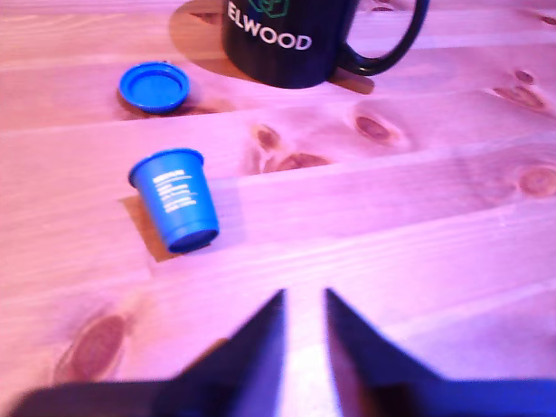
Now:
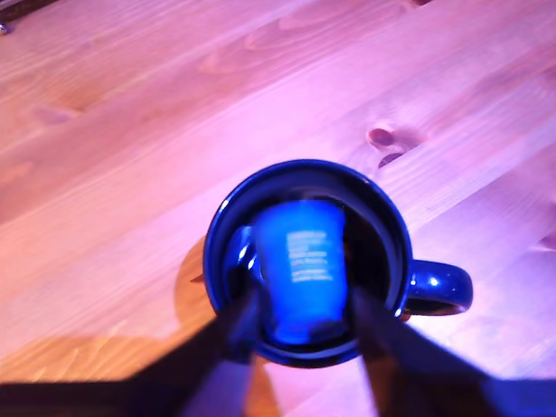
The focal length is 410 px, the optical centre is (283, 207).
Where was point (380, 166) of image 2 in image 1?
[373, 10]
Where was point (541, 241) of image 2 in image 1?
[492, 89]
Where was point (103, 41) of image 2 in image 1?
out of view
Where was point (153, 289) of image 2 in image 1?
[158, 6]
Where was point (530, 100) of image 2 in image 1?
[501, 19]
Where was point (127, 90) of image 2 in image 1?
out of view
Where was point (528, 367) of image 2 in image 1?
[464, 154]
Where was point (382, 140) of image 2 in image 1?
out of view
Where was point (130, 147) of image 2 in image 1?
out of view
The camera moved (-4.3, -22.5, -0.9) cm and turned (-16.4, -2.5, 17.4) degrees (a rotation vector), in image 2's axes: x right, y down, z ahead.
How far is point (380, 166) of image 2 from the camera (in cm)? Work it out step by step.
In image 1: (373, 10)
Lens distortion: small
Corrected for the turn = (373, 10) rotated by (16.4, 2.5, -17.4) degrees = (316, -192)
Parallax in y = -192 - 166 = -358 px
Pixels from centre = -192 - 207 = -399 px
Depth = (focal length * move down - pixels from centre * move ahead) / parallax = (410 * (-22.5) - (-399) * (-0.9)) / (-358) = (-9225 - 359.1) / (-358) = -9584.1 / (-358) = 26.8 cm
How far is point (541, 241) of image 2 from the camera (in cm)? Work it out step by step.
In image 1: (492, 89)
Lens distortion: small
Corrected for the turn = (492, 89) rotated by (16.4, 2.5, -17.4) degrees = (478, -133)
Parallax in y = -133 - 241 = -374 px
Pixels from centre = -133 - 207 = -340 px
Depth = (focal length * move down - pixels from centre * move ahead) / parallax = (410 * (-22.5) - (-340) * (-0.9)) / (-374) = (-9225 - 306) / (-374) = -9531 / (-374) = 25.5 cm
